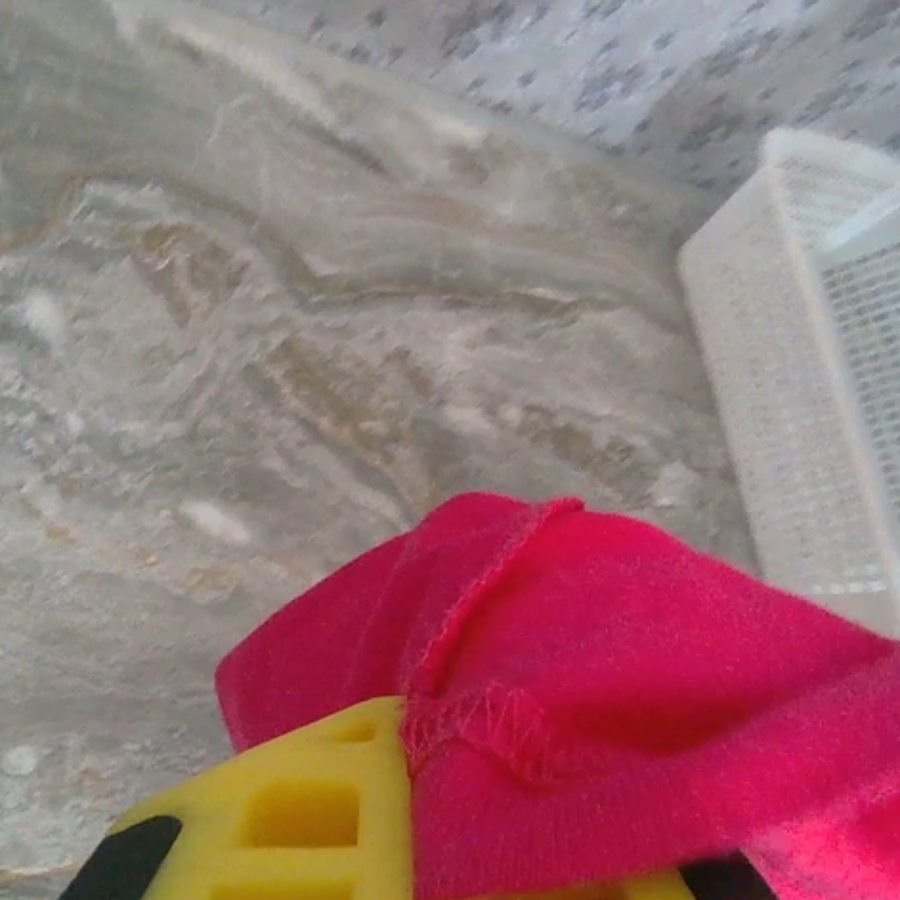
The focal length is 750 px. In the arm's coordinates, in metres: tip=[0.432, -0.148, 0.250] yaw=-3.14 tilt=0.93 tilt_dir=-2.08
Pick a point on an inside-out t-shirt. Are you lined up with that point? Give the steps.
Inside-out t-shirt: at (627, 707)
Where the gripper would land if it went straight down: (417, 741)
Gap right in the image ≈ 0.007 m
Gap up in the image ≈ 0.004 m
Image right, in the arm's axes = (cos(yaw), sin(yaw)) = (cos(-3.14), sin(-3.14)) = (-1.000, -0.002)
Image up, in the arm's axes = (-sin(yaw), cos(yaw)) = (0.002, -1.000)
Move = gap right × image right + gap up × image up = 0.007 × (-1.000, -0.002) + 0.004 × (0.002, -1.000) = (-0.007, -0.004) m
Target = tip + move = (0.432, -0.148) + (-0.007, -0.004) = (0.425, -0.152) m
Distance to move = √((-0.007)² + (-0.004)²) = 0.008 m
Lined up (within 0.02 m)? 0.008 < 0.02, so yes
